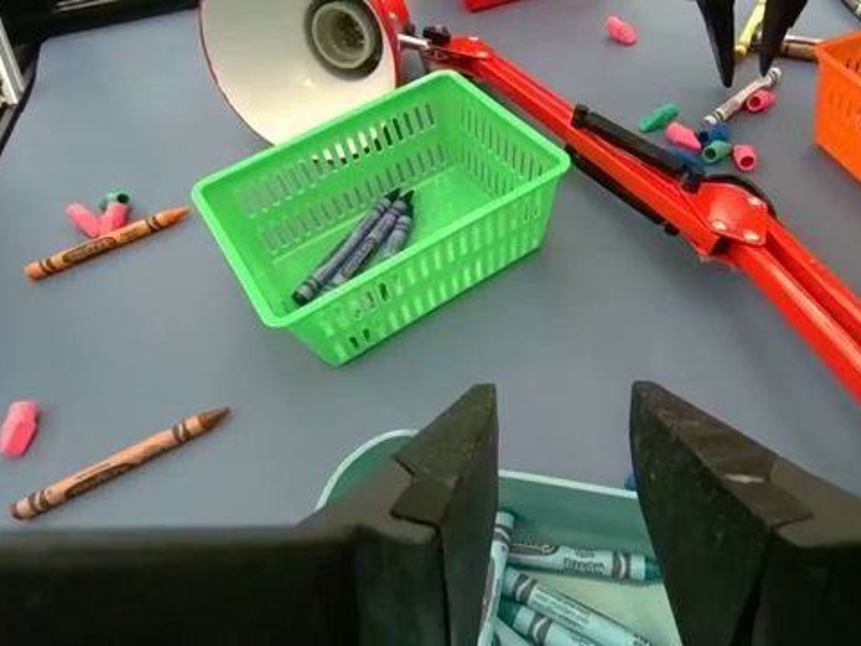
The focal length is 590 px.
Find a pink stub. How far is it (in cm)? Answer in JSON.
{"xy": [17, 431], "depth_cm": 26.3}
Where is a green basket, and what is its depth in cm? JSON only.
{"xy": [434, 142], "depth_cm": 34.1}
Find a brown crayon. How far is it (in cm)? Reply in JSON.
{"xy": [196, 424], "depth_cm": 25.9}
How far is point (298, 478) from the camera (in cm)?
24.7
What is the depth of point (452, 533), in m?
0.06
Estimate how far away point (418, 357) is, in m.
0.28
